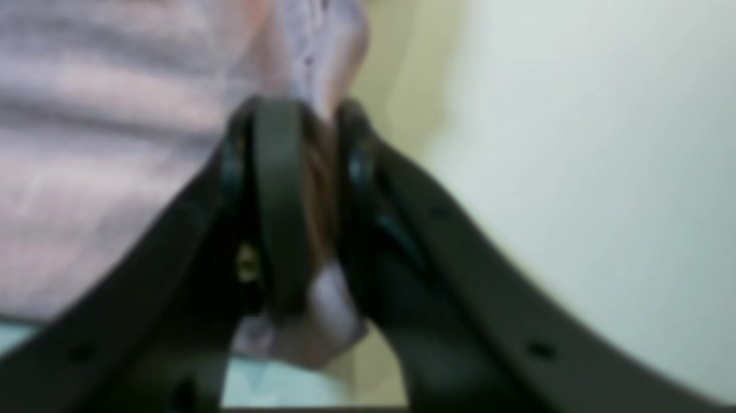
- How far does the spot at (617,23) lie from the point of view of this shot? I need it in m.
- Roughly 0.13 m.
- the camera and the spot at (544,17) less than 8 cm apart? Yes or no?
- No.
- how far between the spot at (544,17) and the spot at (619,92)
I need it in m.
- Roughly 0.03 m.
